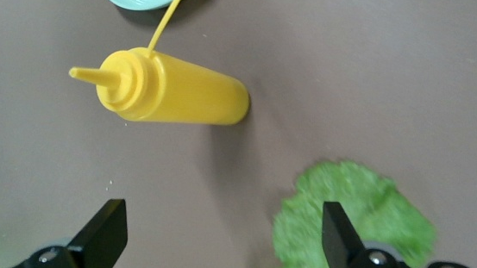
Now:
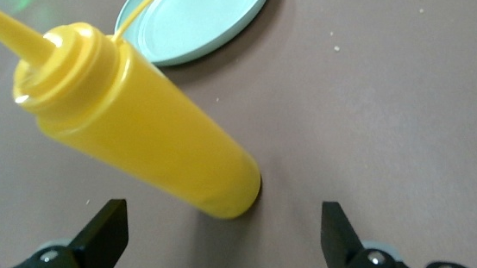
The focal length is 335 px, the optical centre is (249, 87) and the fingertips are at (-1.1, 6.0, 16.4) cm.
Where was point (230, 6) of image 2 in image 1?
out of view
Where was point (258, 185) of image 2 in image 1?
[248, 100]
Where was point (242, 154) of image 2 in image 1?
[235, 84]
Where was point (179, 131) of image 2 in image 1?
[199, 93]
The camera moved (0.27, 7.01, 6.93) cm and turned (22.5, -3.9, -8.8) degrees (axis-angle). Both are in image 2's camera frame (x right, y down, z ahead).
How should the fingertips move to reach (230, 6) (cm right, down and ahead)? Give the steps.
Same point in image 1: out of view, so can't triangulate
Depth by eye ≈ 34.7 cm
Right of the camera = (x − centre x) × depth ÷ focal length = (230 − 249) × 34.7 ÷ 335 = -2.0 cm
Down from the camera = (y − centre y) × depth ÷ focal length = (6 − 87) × 34.7 ÷ 335 = -8.4 cm
From the fingertips = (right, down, depth) − fingertips = (-2.0, -8.4, 34.7) − (-1.1, 6.0, 16.4) = (-0.9, -14.4, 18.3) cm
Between the fingers? no
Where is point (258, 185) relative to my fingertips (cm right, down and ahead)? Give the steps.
Same point in image 1: (248, 100)
Lens distortion: small
Corrected for the turn = (248, 100) rotated by (-22.5, 3.9, 8.8) degrees = (259, 242)
Parallax in y = 242 − 185 = 57 px
Pixels from centre = 242 − 87 = 155 px
Depth = (focal length × move down − pixels from centre × move ahead) ÷ parallax = (335 × 7.01 − 155 × 6.93) ÷ 57 = (2348.35 − 1074.15) ÷ 57 = 1274.2 ÷ 57 = 22.4 cm
Right of the camera = (x − centre x) × depth ÷ focal length = (258 − 249) × 22.4 ÷ 335 = 0.6 cm
Down from the camera = (y − centre y) × depth ÷ focal length = (185 − 87) × 22.4 ÷ 335 = 6.6 cm
From the fingertips = (right, down, depth) − fingertips = (0.6, 6.6, 22.4) − (-1.1, 6.0, 16.4) = (1.7, 0.6, 6.0) cm
Between the fingers? no
